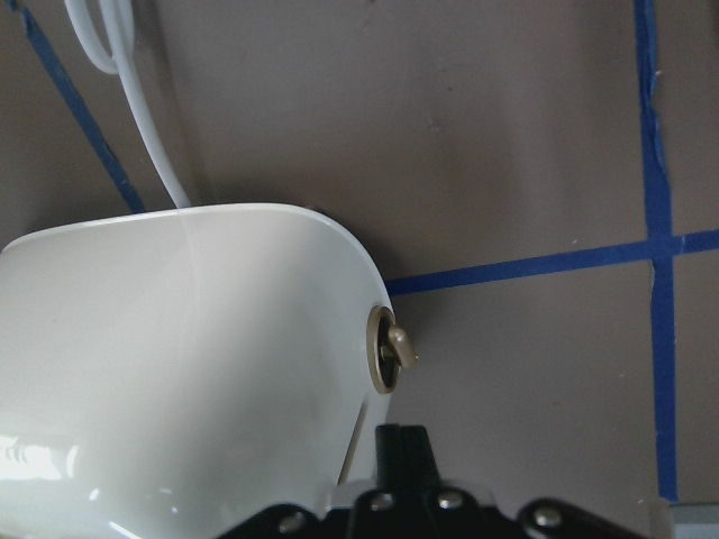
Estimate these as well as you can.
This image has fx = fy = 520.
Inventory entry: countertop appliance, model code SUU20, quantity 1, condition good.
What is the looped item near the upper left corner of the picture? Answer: It is a white cord.
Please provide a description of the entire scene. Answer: A glossy white object with rounded edges occupies the left side, with a white cord beyond it and a small beige lever set in a ring on its end. It rests on a brown surface marked with crossing strips of blue tape. Part of a black gripper is visible at the bottom edge.
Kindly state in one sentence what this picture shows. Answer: The picture shows a shiny white appliance-like object with a small lever on a brown surface marked with blue tape, viewed from above a black gripper.
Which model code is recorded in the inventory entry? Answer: SUU20
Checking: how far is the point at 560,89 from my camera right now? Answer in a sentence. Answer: Relative to the camera, the point at 560,89 sits at a depth of 19.8 centimeters.
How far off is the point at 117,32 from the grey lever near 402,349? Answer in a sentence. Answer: The distance from the grey lever near 402,349 to the point at 117,32 is 18.0 centimeters.
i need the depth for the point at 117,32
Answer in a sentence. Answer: The point at 117,32 appears at a camera distance of 21.4 centimeters.
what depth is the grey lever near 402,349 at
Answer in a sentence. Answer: Relative to the camera, the grey lever near 402,349 sits at a depth of 22.8 centimeters.
